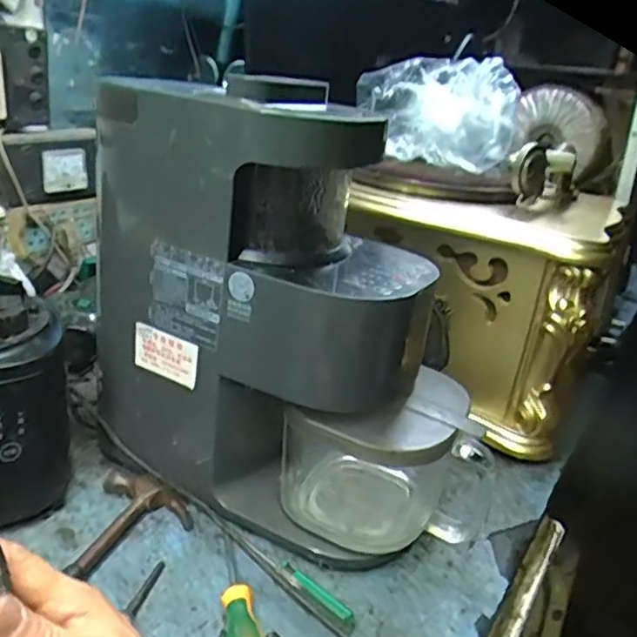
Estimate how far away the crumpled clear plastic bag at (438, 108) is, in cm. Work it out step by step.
Opposite edges: (356, 102), (518, 102)
Real size: about 22.6 cm
Size in pixels = 518 - 356 = 162 px
Focal length: about 650 px
Depth = focal length * real size / size in pixels = 650 * 22.6 / 162 = 90.7 cm
